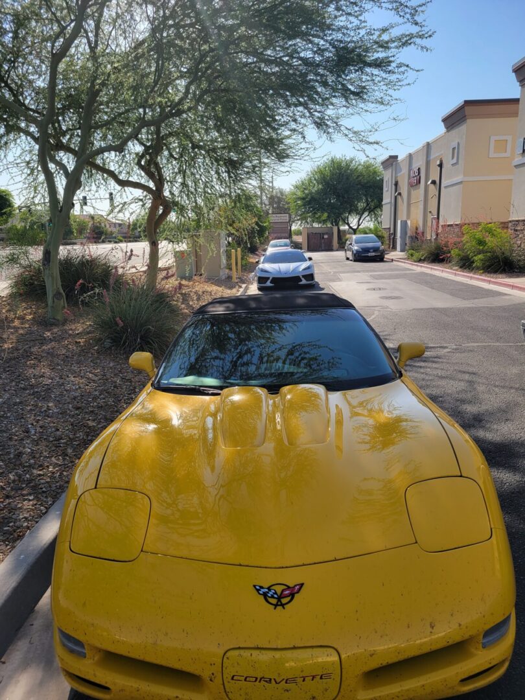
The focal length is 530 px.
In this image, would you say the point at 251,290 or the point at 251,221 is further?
the point at 251,290

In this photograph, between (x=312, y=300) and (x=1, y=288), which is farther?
(x=1, y=288)

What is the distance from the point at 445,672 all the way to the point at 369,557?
42 centimetres

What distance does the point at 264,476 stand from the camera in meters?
2.18

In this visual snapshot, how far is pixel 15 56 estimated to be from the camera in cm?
942

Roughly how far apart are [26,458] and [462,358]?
229 inches

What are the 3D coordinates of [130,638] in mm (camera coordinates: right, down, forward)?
(-443, 970, 1796)

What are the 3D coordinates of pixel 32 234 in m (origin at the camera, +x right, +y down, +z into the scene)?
(-5.47, -2.75, 12.70)

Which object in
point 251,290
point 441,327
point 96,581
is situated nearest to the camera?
point 96,581

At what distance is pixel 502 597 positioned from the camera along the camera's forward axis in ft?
6.17

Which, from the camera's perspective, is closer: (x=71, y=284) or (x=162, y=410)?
(x=162, y=410)

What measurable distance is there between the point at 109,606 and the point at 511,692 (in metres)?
1.60

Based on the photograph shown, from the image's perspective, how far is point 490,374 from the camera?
6.66 meters

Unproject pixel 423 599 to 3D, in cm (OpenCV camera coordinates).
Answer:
(54, 84, 181)

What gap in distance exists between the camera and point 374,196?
193 feet

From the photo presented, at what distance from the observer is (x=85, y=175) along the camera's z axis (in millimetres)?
12102

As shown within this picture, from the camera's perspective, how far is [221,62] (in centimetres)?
853

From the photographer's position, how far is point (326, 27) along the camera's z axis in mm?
8172

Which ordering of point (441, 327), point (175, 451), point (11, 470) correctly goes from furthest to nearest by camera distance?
point (441, 327)
point (11, 470)
point (175, 451)

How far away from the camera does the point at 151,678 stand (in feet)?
5.92

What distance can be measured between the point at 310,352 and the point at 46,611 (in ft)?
6.69

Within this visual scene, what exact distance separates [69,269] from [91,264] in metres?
0.49

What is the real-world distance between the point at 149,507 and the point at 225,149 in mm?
10114
